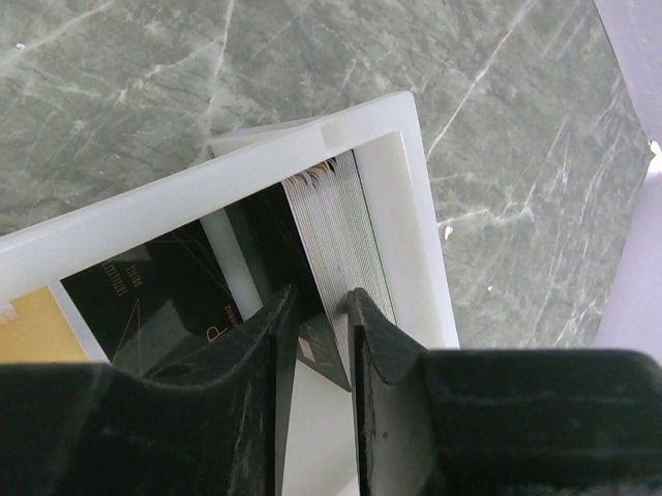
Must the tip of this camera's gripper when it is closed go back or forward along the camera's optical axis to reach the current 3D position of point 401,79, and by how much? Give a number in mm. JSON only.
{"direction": "forward", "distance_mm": 79}

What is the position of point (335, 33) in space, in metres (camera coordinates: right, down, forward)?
(-0.002, -0.103, 0.197)

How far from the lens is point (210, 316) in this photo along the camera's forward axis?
6.57 inches

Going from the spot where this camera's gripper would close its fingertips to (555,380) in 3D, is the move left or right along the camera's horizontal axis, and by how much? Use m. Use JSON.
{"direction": "right", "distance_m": 0.021}

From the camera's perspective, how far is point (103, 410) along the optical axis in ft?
0.12

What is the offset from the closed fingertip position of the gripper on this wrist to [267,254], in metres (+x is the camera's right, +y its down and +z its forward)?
(-0.023, -0.013, 0.002)

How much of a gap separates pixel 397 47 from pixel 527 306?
257mm

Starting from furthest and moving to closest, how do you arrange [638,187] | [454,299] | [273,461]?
[638,187]
[454,299]
[273,461]

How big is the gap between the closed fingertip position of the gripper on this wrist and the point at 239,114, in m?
0.09

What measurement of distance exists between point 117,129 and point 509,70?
0.870 ft

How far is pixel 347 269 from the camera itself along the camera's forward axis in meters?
0.14

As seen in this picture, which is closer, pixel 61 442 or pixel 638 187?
pixel 61 442

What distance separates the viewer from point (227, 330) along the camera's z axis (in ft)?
0.57

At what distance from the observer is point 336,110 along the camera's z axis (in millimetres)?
205

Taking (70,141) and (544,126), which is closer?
(70,141)

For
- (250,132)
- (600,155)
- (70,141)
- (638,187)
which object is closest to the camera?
(70,141)

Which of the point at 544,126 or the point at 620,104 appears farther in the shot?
the point at 620,104

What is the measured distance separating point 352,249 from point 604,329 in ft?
1.66

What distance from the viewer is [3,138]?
0.13 meters

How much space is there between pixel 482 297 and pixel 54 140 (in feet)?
0.94

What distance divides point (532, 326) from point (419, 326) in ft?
0.87

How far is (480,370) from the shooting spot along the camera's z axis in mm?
33

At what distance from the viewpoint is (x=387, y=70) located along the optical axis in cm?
22.1

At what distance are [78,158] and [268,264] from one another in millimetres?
76

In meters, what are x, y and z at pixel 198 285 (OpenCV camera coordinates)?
(-0.056, 0.016, 0.161)

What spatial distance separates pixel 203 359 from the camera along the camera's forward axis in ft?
0.27

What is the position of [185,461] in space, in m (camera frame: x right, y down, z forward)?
(-0.021, 0.029, 0.054)
